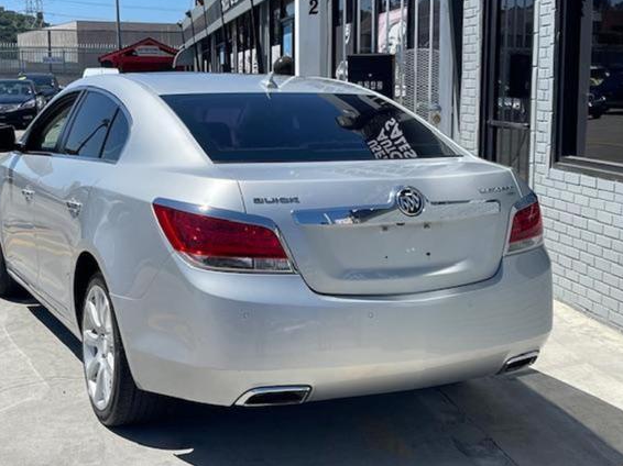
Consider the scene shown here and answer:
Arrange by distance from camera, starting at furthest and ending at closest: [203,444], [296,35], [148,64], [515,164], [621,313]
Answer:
1. [148,64]
2. [296,35]
3. [515,164]
4. [621,313]
5. [203,444]

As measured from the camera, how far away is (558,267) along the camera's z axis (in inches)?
250

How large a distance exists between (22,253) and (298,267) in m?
2.68

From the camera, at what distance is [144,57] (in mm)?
29367

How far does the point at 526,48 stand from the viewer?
22.6ft

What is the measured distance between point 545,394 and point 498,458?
0.87 m

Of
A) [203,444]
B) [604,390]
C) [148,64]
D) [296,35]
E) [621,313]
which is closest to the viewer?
[203,444]

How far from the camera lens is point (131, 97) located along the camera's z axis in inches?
166

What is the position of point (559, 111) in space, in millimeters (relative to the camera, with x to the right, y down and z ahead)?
(1821, -893, 6241)

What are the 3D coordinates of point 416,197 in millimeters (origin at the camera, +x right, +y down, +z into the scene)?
(423, -144, 3419)

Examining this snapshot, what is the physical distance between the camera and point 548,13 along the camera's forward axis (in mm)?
6257

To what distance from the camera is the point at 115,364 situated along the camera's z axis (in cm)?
378

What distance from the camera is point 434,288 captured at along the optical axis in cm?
344

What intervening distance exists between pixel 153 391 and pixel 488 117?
16.3 ft

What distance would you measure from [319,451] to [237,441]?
40cm

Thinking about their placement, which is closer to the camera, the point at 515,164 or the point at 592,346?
the point at 592,346

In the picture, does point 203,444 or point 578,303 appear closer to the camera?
point 203,444

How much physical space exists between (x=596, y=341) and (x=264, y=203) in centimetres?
304

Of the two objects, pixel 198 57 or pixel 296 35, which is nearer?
pixel 296 35

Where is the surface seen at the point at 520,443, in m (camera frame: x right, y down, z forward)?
(0.97, 0.98, 4.00)

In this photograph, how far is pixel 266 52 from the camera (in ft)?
59.5

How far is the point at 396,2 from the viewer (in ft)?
32.7

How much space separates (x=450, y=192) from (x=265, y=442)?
1.46 meters
